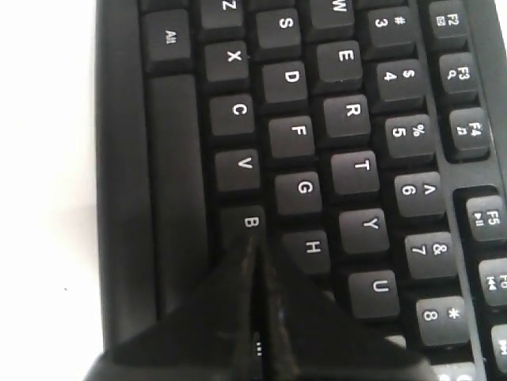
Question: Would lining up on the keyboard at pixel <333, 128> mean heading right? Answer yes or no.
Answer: yes

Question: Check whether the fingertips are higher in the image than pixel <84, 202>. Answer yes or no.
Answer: no

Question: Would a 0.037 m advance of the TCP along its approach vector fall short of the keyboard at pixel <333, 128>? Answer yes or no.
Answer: no

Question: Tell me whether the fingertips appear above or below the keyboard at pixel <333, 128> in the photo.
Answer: below

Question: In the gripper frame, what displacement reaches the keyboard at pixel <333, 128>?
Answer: right: 0.025 m, then up: 0.043 m, then forward: 0.024 m

